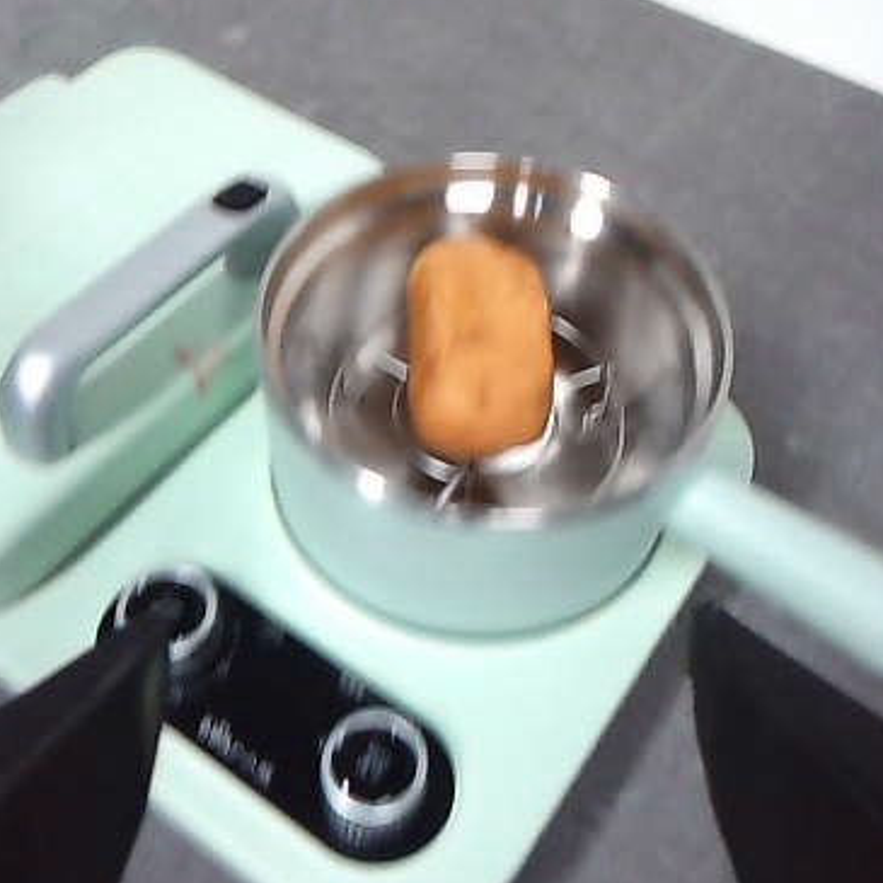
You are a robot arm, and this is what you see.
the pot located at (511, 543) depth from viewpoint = 13 inches.
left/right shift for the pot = Right by 1 inch.
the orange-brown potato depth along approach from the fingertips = 9 inches.
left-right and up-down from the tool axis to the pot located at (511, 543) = It's 1 inch right and 3 inches down in the gripper's frame.
